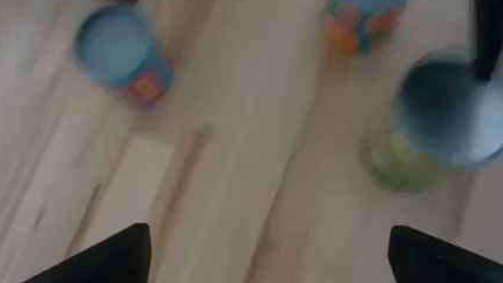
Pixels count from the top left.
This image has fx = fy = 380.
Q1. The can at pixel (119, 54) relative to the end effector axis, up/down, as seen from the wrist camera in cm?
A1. 4.6cm up

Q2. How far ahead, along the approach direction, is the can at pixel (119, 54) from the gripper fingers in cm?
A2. roughly 20.7cm

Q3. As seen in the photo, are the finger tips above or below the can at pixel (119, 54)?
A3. below

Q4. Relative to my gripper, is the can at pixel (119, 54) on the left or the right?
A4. left

